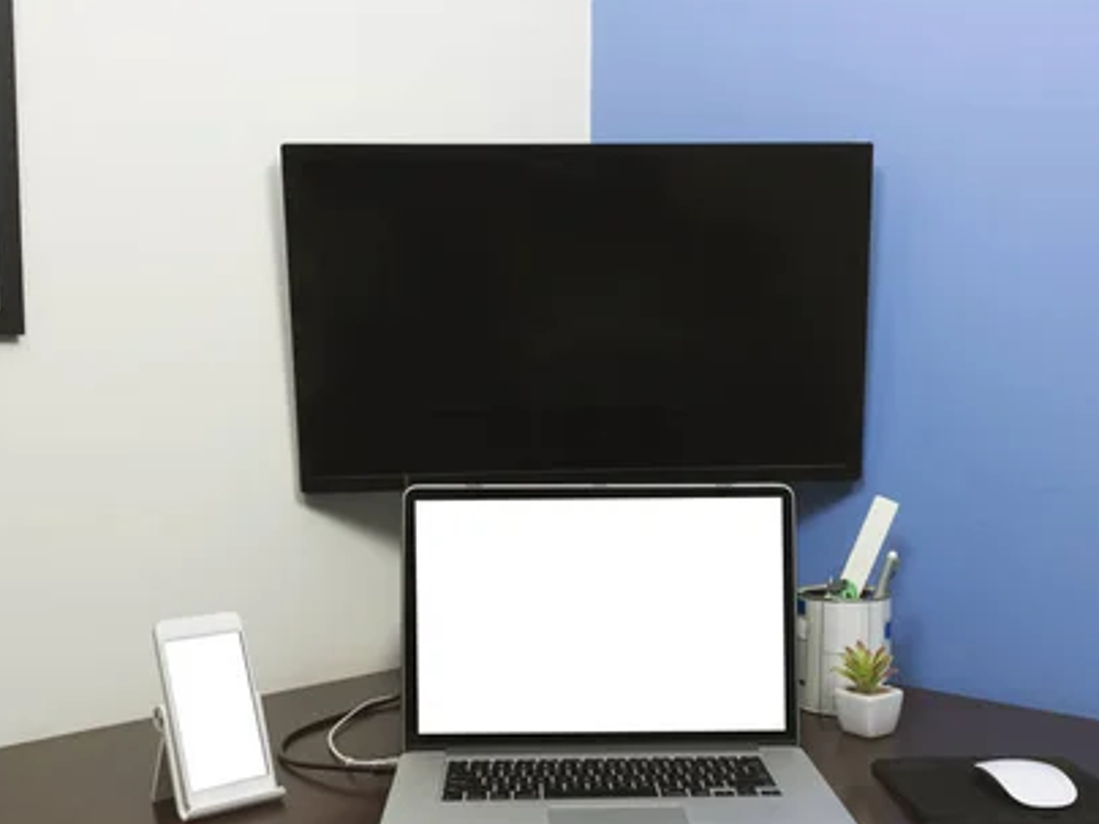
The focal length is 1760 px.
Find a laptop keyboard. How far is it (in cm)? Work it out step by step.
Pixel: (605, 779)
Edges: (444, 781), (768, 776)
Apparent size = √((768 - 444)² + (781 - 776)²) = 324 px
Physical size ≈ 27.0 cm
Depth = focal length × physical size / apparent size = 1760 × 27.0 / 324 = 146.7 cm
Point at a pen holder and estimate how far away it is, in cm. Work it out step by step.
Pixel: (833, 640)
Edges: (801, 708), (860, 599)
Apparent size = √((860 - 801)² + (708 - 599)²) = 124 px
Physical size ≈ 12.0 cm
Depth = focal length × physical size / apparent size = 1760 × 12.0 / 124 = 170.3 cm
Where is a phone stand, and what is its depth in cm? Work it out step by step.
Pixel: (170, 787)
Edges: (153, 760), (273, 800)
Apparent size = √((273 - 153)² + (800 - 760)²) = 126 px
Physical size ≈ 10.4 cm
Depth = focal length × physical size / apparent size = 1760 × 10.4 / 126 = 145.3 cm
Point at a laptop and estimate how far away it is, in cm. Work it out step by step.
Pixel: (602, 681)
Edges: (406, 643), (798, 719)
Apparent size = √((798 - 406)² + (719 - 643)²) = 399 px
Physical size ≈ 35.1 cm
Depth = focal length × physical size / apparent size = 1760 × 35.1 / 399 = 154.8 cm
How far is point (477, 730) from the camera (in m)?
1.54
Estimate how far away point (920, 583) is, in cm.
180.1
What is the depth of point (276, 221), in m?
1.72
